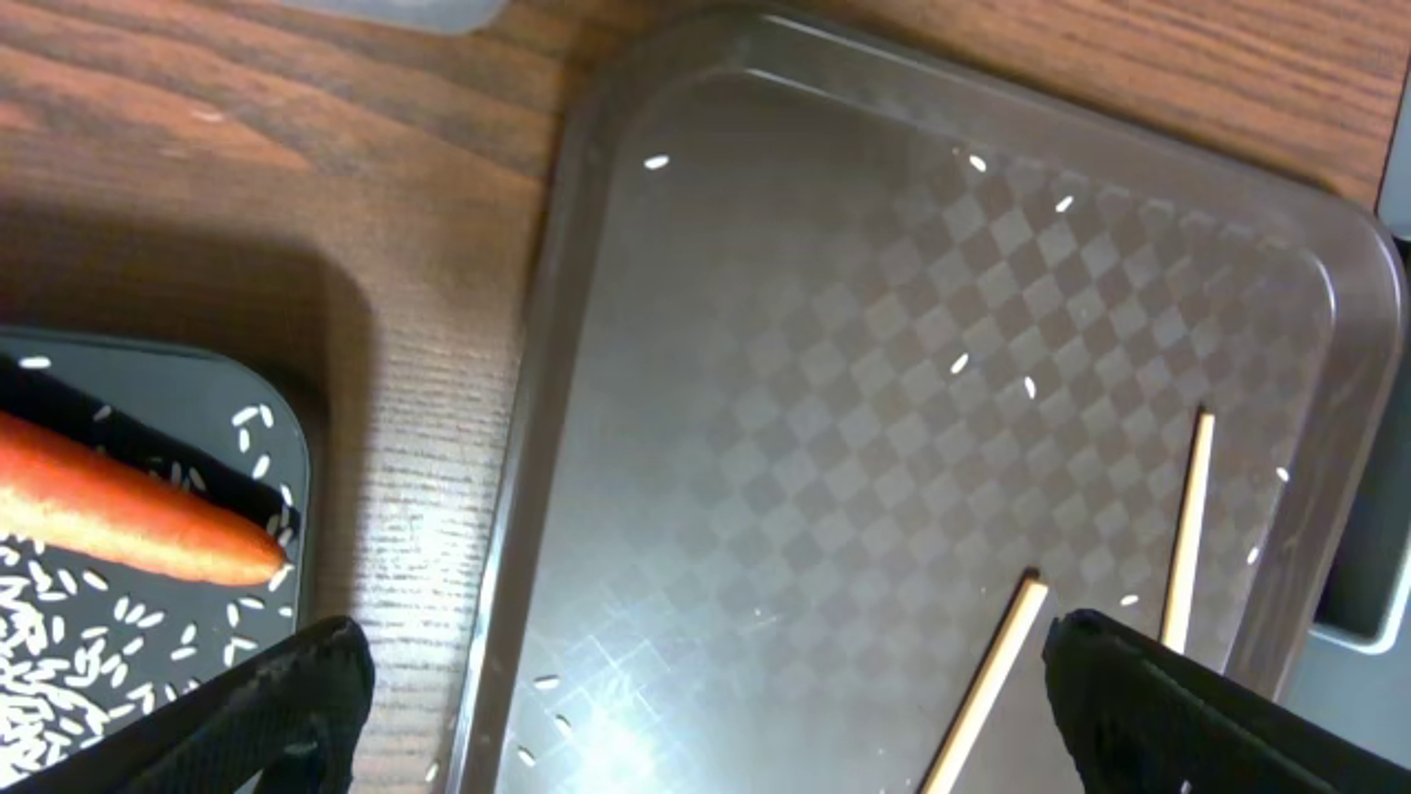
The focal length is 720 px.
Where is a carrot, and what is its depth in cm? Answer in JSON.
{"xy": [80, 503], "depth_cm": 16.8}
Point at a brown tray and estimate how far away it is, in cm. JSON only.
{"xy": [909, 296], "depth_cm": 22.4}
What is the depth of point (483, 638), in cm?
21.1
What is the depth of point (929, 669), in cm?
24.9
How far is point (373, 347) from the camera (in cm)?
19.5
